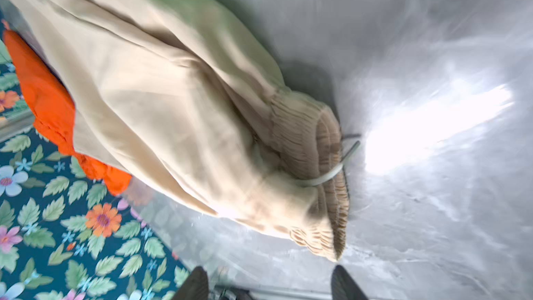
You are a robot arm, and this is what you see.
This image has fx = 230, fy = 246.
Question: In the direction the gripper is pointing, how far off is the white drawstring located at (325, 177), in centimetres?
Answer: 7.5 cm more.

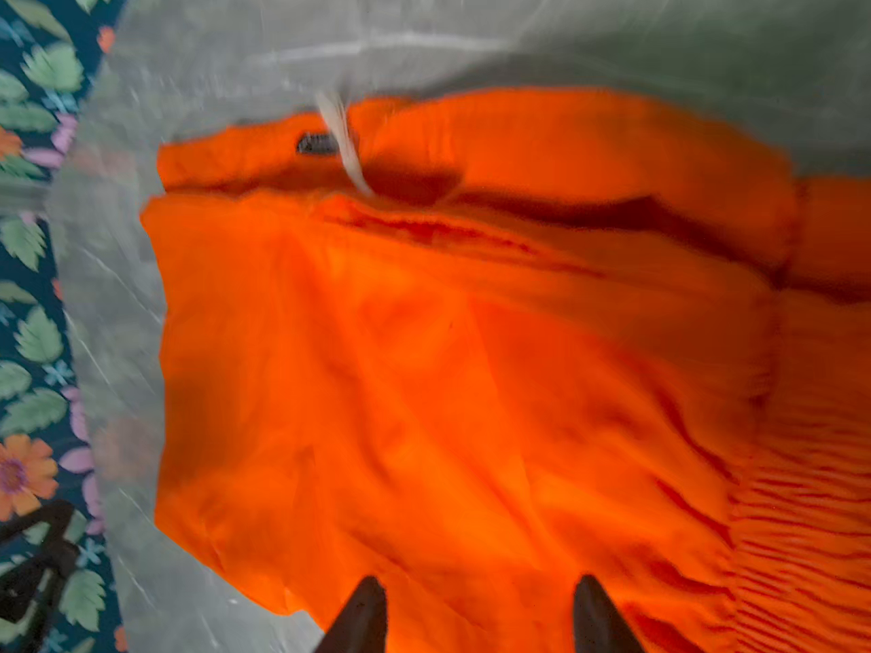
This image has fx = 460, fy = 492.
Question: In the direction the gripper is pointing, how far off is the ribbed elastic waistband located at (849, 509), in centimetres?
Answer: 2.4 cm more.

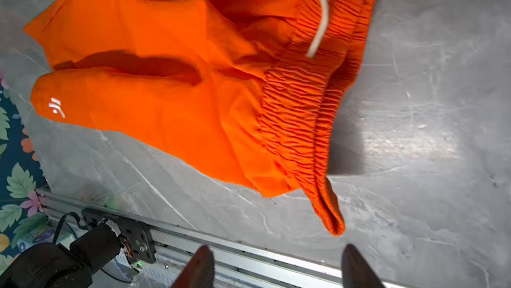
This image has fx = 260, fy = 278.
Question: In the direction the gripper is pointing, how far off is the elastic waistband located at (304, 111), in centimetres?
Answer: 9.4 cm more.

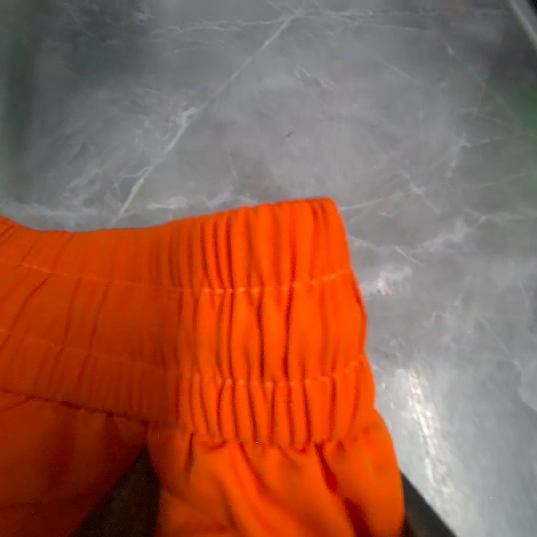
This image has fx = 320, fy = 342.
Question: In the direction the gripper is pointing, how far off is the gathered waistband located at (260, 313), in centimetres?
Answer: 1.9 cm more.

